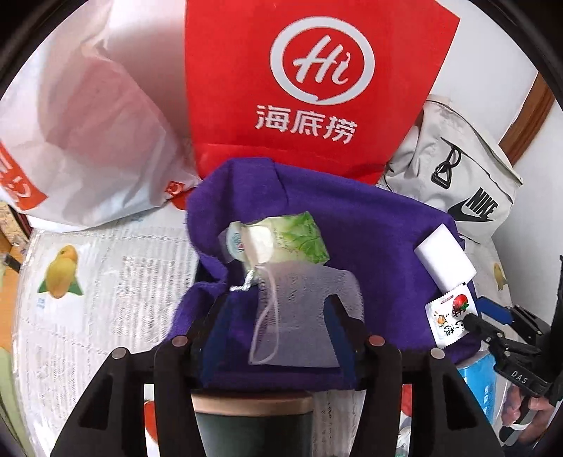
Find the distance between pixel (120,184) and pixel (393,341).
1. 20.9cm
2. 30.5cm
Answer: 2
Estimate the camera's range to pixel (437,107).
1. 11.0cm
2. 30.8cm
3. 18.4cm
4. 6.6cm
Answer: 3
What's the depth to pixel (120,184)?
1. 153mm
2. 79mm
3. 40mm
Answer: 1
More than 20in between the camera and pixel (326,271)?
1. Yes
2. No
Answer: 2
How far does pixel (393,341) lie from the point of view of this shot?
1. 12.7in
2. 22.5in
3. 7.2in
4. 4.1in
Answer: 3
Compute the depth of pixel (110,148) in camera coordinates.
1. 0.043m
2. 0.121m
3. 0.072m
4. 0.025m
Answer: 2
